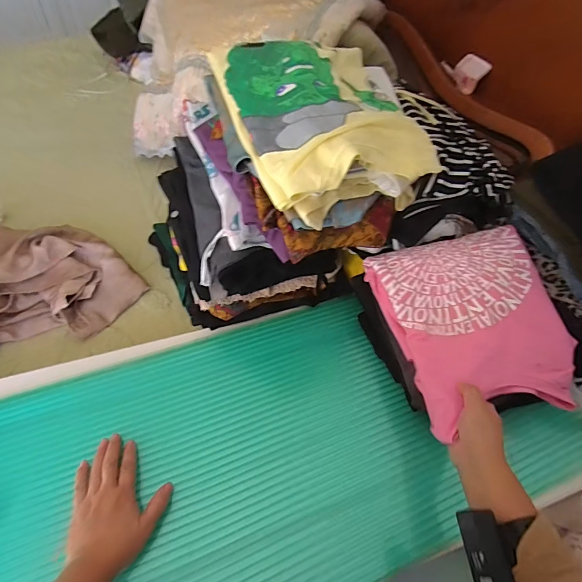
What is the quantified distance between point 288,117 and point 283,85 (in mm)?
69

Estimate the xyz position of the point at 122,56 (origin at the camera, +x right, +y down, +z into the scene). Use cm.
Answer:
(-60.7, -84.5, 135.2)

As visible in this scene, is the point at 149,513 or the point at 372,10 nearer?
the point at 149,513

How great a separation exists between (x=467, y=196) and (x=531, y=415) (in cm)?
37.2

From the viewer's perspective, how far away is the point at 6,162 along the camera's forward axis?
3.816ft

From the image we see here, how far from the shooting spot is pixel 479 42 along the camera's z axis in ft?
2.870

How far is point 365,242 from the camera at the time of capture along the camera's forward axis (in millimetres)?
621

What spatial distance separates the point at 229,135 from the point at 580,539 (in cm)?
76.4

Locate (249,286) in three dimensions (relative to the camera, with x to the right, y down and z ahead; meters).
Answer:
(-0.071, -0.008, 0.639)

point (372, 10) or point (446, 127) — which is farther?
point (372, 10)

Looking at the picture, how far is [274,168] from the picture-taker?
0.472m

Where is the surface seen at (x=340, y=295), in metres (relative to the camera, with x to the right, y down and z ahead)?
(0.099, 0.009, 0.742)

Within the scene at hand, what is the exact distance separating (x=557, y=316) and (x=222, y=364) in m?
0.525

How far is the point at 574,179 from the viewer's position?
72.8 cm

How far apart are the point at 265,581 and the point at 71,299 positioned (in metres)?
0.564

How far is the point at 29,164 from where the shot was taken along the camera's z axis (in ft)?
3.896

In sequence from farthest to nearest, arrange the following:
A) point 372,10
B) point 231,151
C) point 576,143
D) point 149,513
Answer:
point 372,10 → point 576,143 → point 231,151 → point 149,513

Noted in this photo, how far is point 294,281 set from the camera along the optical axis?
0.680m

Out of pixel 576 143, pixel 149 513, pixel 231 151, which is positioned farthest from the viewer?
pixel 576 143

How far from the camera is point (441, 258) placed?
0.597 m

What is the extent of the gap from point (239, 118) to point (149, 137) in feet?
1.886

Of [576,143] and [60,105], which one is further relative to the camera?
[60,105]

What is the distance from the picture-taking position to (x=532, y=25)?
77.8cm
